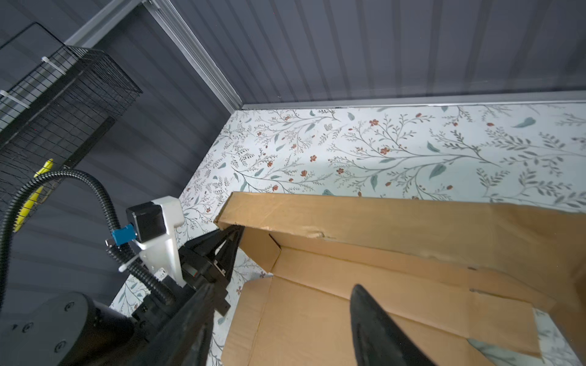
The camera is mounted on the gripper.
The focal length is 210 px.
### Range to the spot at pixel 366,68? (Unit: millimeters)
446

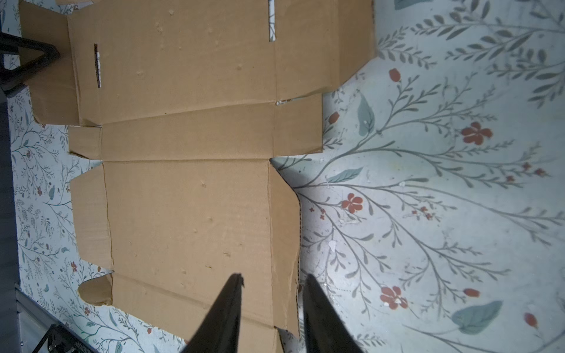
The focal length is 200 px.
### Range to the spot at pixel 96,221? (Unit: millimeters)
317

